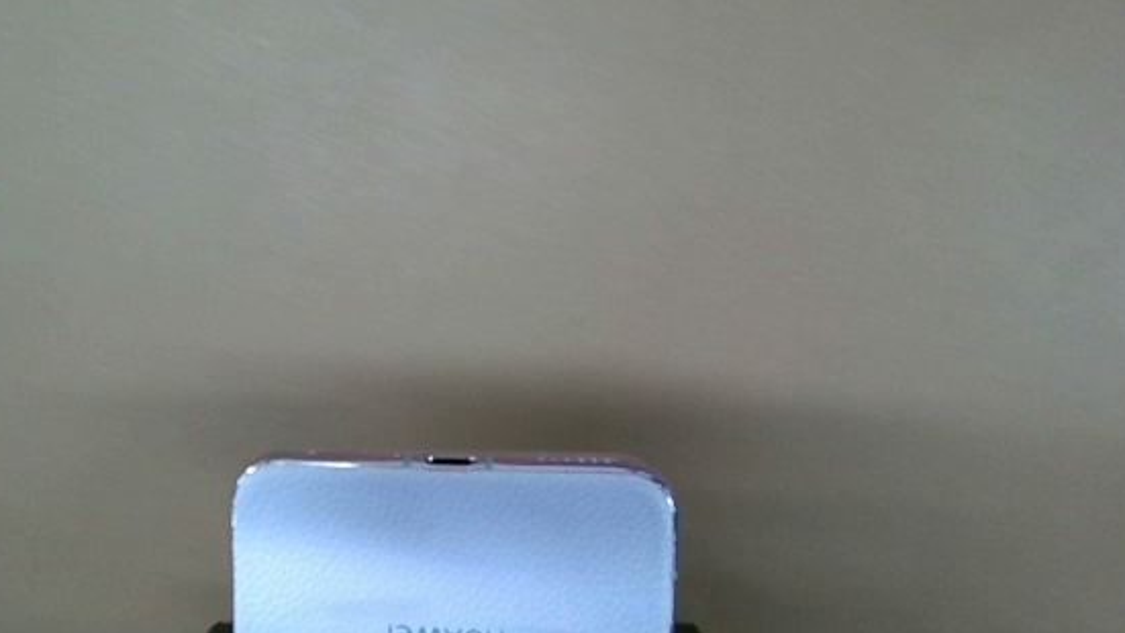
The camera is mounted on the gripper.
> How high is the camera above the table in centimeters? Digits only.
21.2
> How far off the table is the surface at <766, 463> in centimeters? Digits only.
0.0
